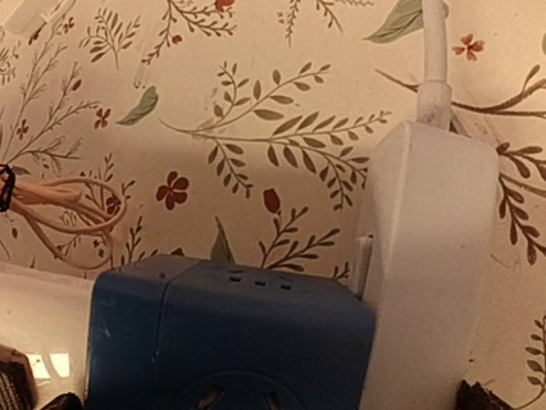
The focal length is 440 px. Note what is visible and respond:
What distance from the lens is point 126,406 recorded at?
0.08m

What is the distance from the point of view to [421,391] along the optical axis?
90 millimetres

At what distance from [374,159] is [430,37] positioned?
5.7 centimetres

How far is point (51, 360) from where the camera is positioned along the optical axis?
0.09 m

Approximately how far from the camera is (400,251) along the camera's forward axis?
95mm

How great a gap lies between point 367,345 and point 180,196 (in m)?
0.12

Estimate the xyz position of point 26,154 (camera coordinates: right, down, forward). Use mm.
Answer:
(-156, -32, 245)

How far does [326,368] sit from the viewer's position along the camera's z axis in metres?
0.08

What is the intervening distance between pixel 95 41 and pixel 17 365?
20.2 cm

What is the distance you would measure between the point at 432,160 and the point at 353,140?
0.06 m

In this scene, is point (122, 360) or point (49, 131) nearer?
point (122, 360)

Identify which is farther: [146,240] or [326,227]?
[146,240]

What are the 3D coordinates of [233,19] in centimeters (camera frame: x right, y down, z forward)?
(-1.8, -8.5, 18.8)

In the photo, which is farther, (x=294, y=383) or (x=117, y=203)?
(x=117, y=203)

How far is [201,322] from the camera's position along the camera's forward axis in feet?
0.27

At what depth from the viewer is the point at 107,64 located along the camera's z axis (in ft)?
0.73

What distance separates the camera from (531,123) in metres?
0.13

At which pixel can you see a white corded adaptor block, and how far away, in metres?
(423, 278), 0.095 metres
